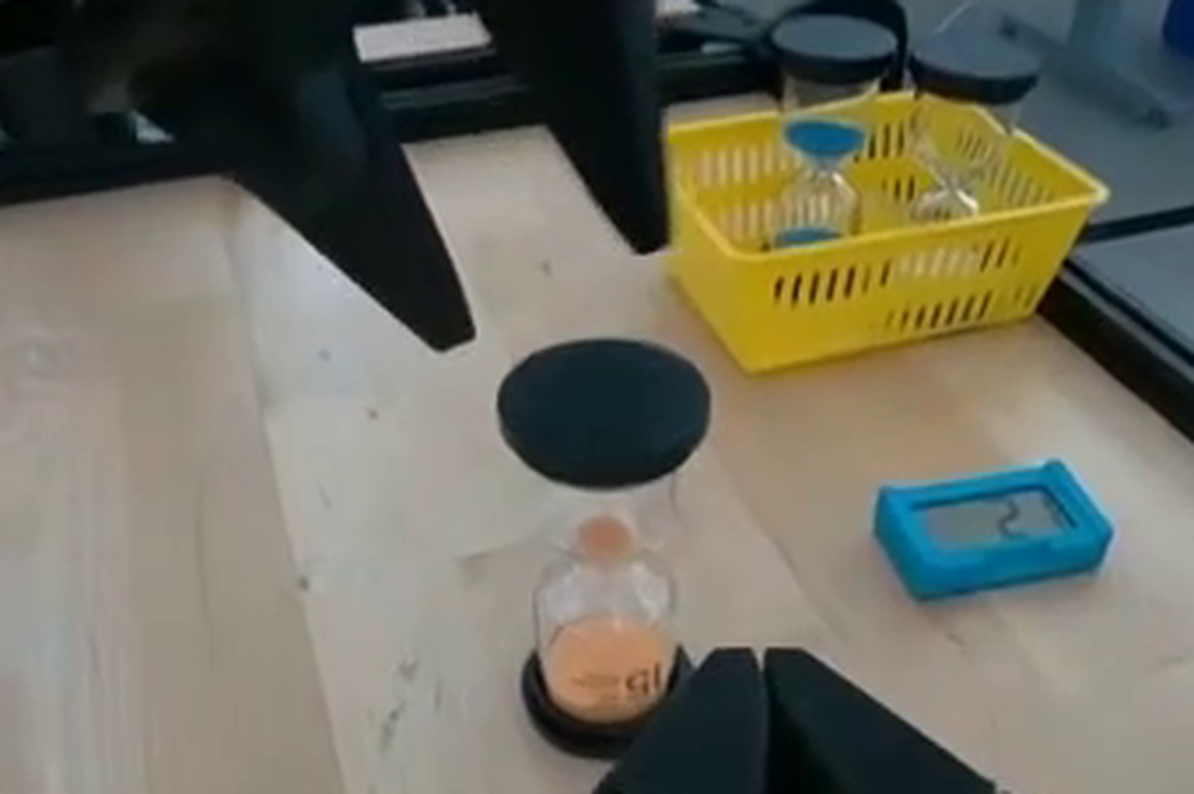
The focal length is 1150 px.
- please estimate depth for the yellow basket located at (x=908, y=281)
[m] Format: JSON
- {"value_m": 0.411}
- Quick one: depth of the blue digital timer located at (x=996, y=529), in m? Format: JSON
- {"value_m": 0.345}
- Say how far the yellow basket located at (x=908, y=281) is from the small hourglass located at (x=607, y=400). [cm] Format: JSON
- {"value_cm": 19.9}
